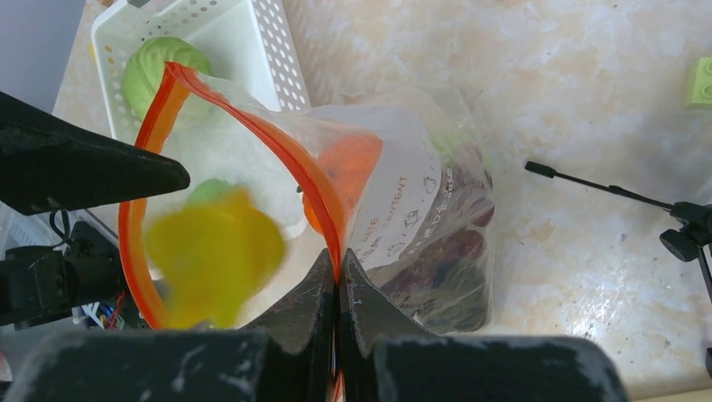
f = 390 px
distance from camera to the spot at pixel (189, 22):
451 mm
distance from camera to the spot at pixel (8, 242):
637 mm
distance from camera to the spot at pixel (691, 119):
288 mm
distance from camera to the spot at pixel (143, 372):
31 mm
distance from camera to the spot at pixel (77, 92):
565 mm
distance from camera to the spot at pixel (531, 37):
329 mm
